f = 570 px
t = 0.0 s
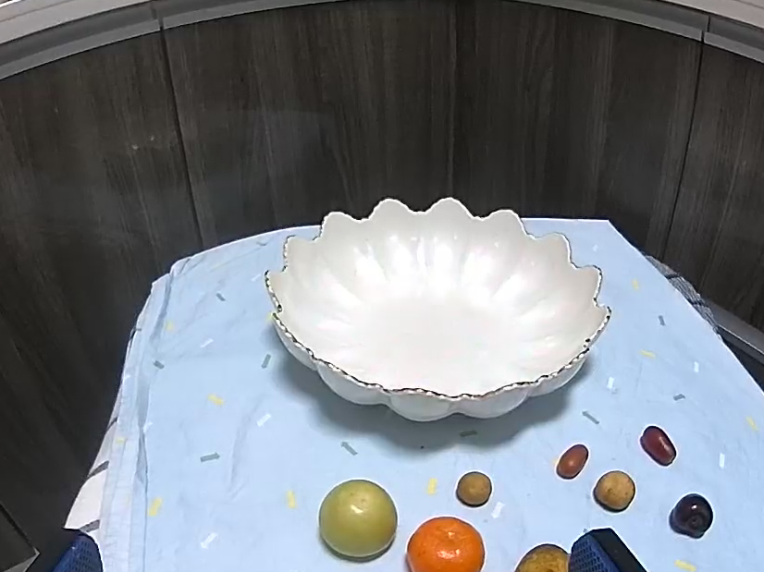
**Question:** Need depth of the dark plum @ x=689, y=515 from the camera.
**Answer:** Estimated at 0.320 m.

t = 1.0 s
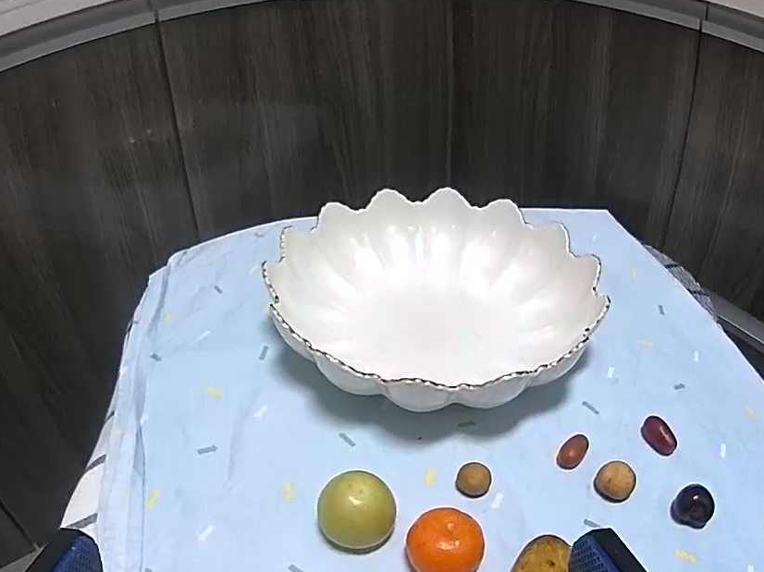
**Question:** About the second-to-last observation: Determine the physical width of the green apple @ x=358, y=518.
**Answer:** Just about 0.047 m.

